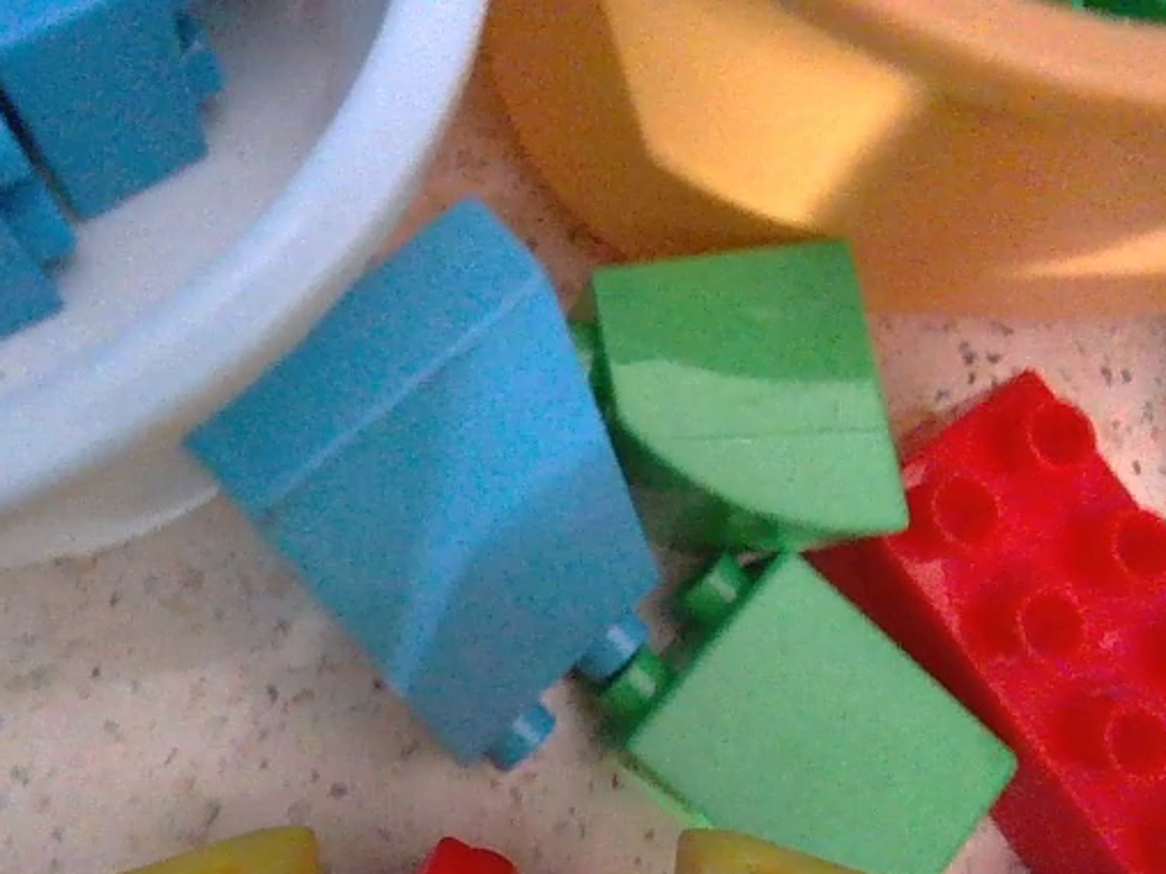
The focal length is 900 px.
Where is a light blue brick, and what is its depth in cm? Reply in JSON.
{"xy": [440, 507], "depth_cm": 7.8}
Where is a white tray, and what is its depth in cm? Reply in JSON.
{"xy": [210, 343], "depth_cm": 5.0}
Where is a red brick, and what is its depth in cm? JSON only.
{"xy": [1059, 622], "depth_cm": 10.5}
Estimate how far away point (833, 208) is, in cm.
8.8
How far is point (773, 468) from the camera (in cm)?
9.1
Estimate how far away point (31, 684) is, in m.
0.11
